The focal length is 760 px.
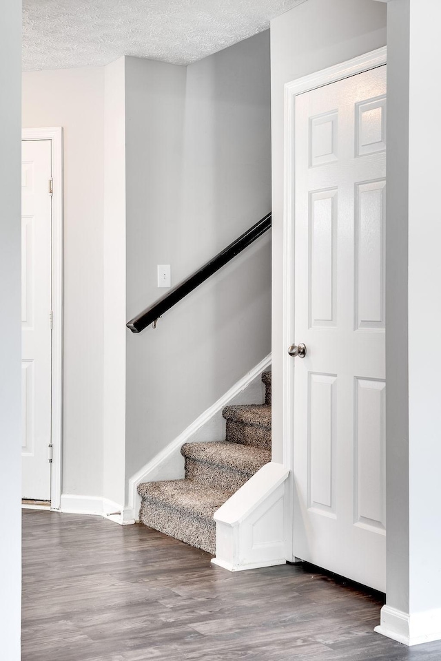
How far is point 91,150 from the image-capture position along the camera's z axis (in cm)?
422

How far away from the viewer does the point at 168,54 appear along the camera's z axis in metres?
3.95

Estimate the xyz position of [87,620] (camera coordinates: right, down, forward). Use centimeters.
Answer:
(-46, 100, 263)

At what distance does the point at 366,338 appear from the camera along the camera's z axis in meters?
2.89

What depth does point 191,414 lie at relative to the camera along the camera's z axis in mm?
4203

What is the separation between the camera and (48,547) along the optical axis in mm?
3504

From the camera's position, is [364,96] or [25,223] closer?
[364,96]

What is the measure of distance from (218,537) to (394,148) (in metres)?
1.77

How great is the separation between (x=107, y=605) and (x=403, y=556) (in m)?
1.08

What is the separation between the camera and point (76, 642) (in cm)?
244

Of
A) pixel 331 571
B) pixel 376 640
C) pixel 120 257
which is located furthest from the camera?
pixel 120 257

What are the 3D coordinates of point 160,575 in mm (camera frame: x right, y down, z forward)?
(-243, 1000, 3094)

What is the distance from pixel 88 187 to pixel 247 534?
2127 mm

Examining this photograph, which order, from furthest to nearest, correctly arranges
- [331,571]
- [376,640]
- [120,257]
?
[120,257] > [331,571] > [376,640]

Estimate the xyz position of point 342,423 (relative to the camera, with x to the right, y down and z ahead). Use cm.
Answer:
(48, 37, 301)

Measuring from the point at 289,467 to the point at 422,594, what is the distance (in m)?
0.92

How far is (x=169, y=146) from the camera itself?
412 cm

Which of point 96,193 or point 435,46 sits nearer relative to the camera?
point 435,46

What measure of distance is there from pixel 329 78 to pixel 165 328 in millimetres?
1632

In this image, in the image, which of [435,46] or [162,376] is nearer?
[435,46]

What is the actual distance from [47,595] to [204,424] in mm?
1530

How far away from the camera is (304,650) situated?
2389 mm

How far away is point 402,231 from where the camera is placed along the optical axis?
2.52m
